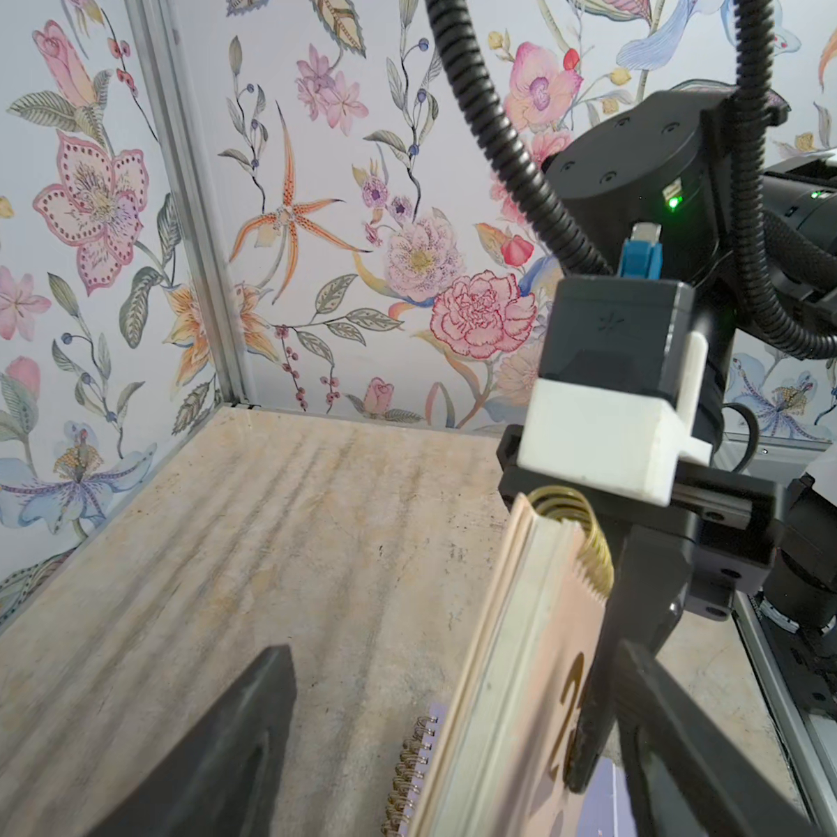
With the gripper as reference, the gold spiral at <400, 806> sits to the left.
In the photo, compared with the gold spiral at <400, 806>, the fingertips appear higher.
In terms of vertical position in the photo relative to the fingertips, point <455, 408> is further up.
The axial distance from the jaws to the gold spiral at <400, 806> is 4.8 inches.
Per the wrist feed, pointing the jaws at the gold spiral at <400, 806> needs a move down.
